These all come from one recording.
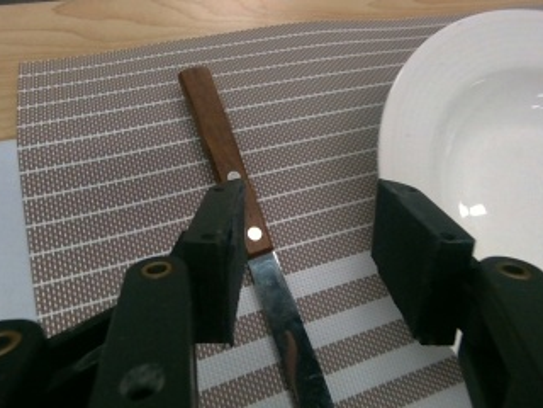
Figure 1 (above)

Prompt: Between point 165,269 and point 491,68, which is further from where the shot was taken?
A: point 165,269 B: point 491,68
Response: B: point 491,68

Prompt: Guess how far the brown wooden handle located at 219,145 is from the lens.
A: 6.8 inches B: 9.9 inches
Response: A: 6.8 inches

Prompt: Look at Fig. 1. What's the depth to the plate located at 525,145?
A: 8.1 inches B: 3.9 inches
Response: A: 8.1 inches

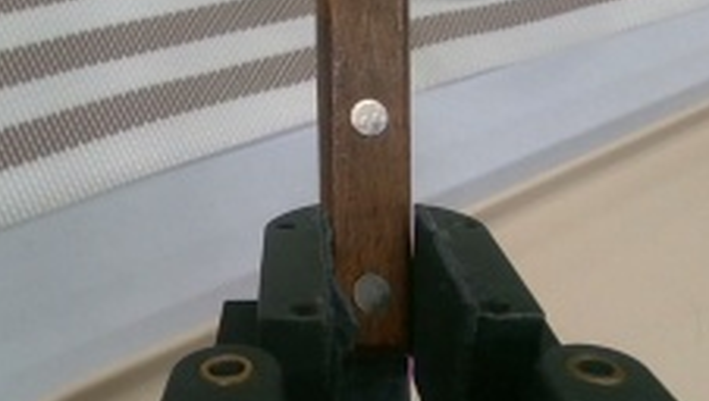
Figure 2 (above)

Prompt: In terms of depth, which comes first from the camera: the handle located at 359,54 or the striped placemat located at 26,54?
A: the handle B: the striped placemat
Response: A: the handle

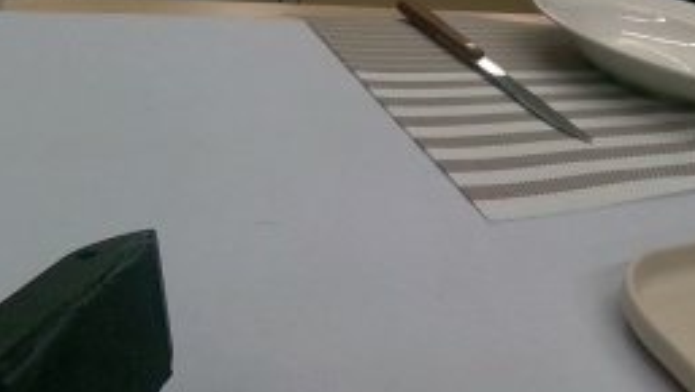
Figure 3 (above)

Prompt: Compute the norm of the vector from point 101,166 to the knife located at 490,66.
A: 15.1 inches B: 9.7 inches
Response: B: 9.7 inches

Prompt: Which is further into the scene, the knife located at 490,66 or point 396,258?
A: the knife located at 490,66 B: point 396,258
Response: A: the knife located at 490,66

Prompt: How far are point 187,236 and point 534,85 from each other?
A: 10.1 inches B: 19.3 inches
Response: A: 10.1 inches

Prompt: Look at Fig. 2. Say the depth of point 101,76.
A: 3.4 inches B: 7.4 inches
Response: B: 7.4 inches

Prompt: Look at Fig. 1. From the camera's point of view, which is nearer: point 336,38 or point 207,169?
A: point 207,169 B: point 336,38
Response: A: point 207,169

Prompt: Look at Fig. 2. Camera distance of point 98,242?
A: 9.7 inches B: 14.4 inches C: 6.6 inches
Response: C: 6.6 inches

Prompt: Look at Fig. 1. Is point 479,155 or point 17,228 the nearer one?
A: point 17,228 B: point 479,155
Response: A: point 17,228

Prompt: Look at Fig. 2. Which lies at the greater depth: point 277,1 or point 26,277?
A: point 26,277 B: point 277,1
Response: B: point 277,1

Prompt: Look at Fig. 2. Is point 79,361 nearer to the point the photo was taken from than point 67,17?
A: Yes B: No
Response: A: Yes

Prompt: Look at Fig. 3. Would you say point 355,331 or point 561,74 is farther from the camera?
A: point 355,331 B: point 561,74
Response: B: point 561,74

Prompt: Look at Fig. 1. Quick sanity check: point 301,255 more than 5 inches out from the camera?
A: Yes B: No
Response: A: Yes

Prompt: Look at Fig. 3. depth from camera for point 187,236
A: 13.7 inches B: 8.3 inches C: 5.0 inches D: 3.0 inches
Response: B: 8.3 inches

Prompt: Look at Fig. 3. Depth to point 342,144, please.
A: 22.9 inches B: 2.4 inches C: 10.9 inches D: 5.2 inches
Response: C: 10.9 inches

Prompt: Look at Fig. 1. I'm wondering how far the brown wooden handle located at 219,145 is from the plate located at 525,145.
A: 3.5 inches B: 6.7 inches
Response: B: 6.7 inches

